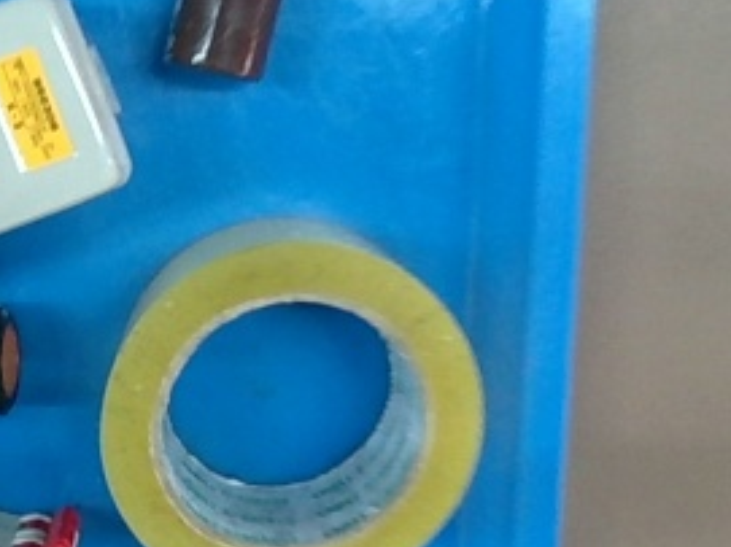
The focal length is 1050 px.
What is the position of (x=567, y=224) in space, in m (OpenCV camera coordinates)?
(0.058, -0.014, 0.326)

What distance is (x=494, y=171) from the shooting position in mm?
339

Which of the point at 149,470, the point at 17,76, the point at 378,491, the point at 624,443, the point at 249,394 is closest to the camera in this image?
the point at 17,76

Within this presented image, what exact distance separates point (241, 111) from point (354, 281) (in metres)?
0.072

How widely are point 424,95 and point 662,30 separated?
0.076 metres

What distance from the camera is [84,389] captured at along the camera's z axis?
1.114 feet

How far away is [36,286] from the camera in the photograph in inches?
12.97

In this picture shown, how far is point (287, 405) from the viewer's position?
354 mm

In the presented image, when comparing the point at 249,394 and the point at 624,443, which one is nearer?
the point at 249,394

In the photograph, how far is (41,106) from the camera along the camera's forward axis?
272 mm

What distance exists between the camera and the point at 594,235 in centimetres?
35.9

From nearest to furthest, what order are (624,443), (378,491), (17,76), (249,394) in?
(17,76) < (378,491) < (249,394) < (624,443)

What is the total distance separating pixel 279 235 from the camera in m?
0.304

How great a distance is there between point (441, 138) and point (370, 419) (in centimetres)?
9.6

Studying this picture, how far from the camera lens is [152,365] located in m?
0.292

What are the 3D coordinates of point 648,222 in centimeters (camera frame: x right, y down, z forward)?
(9.0, -1.6, 36.2)

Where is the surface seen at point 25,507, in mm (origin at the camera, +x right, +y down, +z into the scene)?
(-116, 81, 343)

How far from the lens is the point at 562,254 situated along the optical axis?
1.075 feet

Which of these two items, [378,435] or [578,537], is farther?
[578,537]

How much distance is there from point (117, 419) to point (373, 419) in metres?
0.099

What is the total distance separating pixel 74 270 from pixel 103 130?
0.067 meters

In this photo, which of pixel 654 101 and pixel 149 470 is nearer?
pixel 149 470

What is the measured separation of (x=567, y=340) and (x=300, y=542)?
0.102 meters
